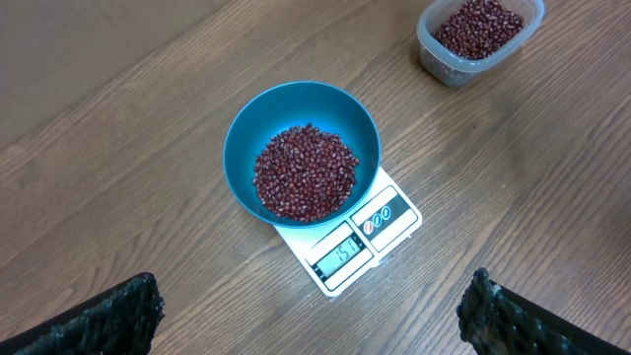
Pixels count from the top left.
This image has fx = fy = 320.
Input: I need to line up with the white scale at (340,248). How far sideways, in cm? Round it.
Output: Around 3 centimetres to the right.
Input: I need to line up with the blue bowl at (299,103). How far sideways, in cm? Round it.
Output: Around 2 centimetres to the left.
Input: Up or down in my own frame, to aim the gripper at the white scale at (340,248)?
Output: The gripper should go down.
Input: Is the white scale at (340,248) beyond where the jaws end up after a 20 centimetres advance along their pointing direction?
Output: yes
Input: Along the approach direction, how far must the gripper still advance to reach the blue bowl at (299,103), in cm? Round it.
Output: 32 centimetres or so.
